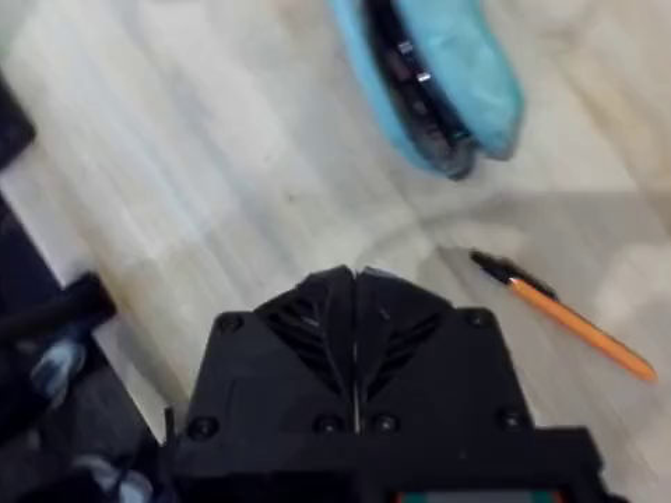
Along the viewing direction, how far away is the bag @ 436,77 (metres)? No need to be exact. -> 0.28m.
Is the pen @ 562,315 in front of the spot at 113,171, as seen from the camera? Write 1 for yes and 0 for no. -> 1
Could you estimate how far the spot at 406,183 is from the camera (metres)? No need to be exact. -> 0.38m.
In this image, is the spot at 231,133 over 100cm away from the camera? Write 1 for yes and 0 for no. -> 0
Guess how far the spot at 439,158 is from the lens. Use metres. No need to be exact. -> 0.32m.
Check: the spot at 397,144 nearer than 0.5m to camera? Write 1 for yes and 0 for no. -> 1
